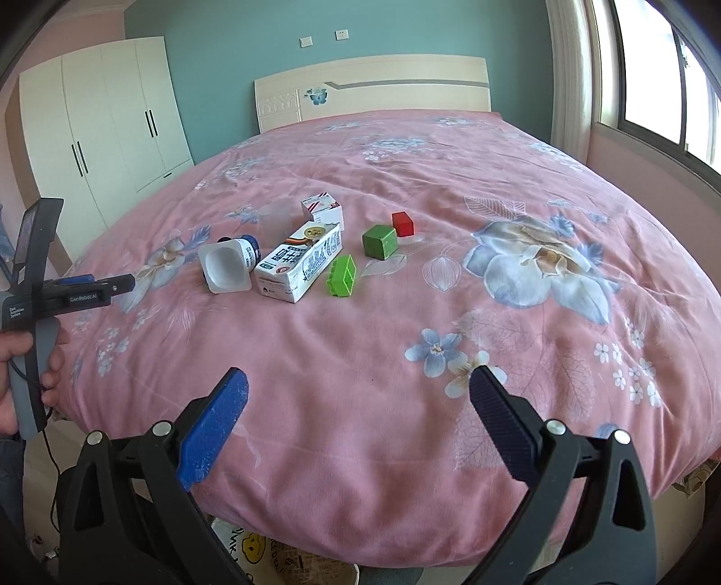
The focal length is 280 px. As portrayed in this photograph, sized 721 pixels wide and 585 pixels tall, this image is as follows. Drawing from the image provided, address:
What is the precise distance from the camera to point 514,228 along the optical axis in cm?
32.9

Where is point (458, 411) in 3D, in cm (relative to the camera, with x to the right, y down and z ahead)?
(7.1, 8.2, 17.3)

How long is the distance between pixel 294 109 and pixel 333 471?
2.253 meters

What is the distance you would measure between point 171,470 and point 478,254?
0.321 m

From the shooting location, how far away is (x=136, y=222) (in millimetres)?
679

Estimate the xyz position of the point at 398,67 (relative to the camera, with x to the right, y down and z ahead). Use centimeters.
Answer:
(29.1, -161.2, 144.5)

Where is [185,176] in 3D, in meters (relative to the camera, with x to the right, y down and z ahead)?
(-0.830, -0.571, 1.055)

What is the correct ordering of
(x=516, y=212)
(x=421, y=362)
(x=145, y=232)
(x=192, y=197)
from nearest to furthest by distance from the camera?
1. (x=421, y=362)
2. (x=516, y=212)
3. (x=145, y=232)
4. (x=192, y=197)

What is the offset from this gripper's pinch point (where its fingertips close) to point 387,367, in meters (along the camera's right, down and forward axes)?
(0.022, 0.020, 0.080)

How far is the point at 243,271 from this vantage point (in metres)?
0.303

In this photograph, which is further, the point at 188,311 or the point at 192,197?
the point at 192,197

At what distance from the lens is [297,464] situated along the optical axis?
166mm

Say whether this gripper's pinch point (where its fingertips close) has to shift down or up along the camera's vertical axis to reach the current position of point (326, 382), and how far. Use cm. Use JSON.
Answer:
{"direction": "down", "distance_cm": 3.1}

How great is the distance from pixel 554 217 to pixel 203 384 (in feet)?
1.666

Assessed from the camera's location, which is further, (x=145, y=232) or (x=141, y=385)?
(x=145, y=232)

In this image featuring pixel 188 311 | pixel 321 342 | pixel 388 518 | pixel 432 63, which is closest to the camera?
pixel 388 518

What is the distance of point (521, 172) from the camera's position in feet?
1.737

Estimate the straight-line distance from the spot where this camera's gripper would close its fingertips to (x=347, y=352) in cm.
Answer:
9.6

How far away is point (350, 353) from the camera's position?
0.223 meters

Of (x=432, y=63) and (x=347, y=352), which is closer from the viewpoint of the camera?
(x=347, y=352)

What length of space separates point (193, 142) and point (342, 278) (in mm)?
2784

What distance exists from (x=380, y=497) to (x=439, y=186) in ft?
1.539

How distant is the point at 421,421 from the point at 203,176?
1201 millimetres

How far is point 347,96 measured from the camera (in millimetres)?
1643

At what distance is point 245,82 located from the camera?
5.393 ft

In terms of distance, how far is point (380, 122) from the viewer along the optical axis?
4.257 ft

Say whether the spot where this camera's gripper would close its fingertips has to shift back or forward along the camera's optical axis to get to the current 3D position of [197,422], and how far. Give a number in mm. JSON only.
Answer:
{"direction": "back", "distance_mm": 60}
